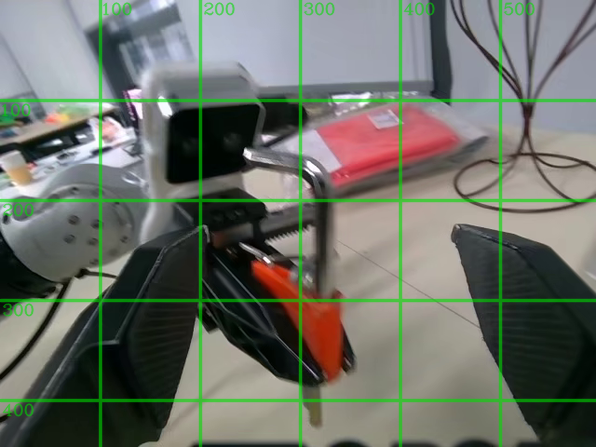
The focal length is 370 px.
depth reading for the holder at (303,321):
0.11 m
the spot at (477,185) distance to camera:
0.46 m
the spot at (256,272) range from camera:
0.15 m
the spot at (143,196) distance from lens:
0.23 m
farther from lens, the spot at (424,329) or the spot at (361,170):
the spot at (361,170)
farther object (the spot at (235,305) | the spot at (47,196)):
the spot at (47,196)
